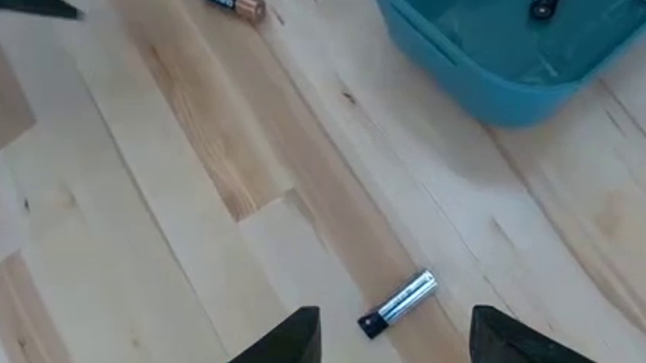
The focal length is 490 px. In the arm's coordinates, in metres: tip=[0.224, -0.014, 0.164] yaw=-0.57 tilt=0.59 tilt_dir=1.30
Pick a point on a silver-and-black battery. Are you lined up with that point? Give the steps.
Silver-and-black battery: pixel (415, 293)
Going straight down, the gripper lands at: (423, 340)
Offset right in the image ≈ -0.003 m
Offset up in the image ≈ 0.027 m
Image right, in the arm's axes = (cos(yaw), sin(yaw)) = (cos(-0.57), sin(-0.57)) = (0.842, -0.540)
Image up, in the arm's axes = (-sin(yaw), cos(yaw)) = (0.540, 0.842)
Move = offset right × image right + offset up × image up = -0.003 × (0.842, -0.540) + 0.027 × (0.540, 0.842) = (0.012, 0.024) m
New position = tip + move = (0.224, -0.014) + (0.012, 0.024) = (0.236, 0.010) m
Length of the move = √(0.012² + 0.024²) = 0.027 m
Lined up (within 0.02 m)? 0.027 ≥ 0.02, so no
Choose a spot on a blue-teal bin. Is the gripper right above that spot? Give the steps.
Blue-teal bin: pixel (511, 62)
Going straight down, the gripper lands at: (423, 340)
Offset right in the image ≈ 0.058 m
Offset up in the image ≈ 0.164 m
Image right, in the arm's axes = (cos(yaw), sin(yaw)) = (cos(-0.57), sin(-0.57)) = (0.842, -0.540)
Image up, in the arm's axes = (-sin(yaw), cos(yaw)) = (0.540, 0.842)
Move = offset right × image right + offset up × image up = 0.058 × (0.842, -0.540) + 0.164 × (0.540, 0.842) = (0.137, 0.107) m
New position = tip + move = (0.224, -0.014) + (0.137, 0.107) = (0.361, 0.093) m
Length of the move = √(0.137² + 0.107²) = 0.174 m
Lined up (within 0.02 m)? 0.174 ≥ 0.02, so no
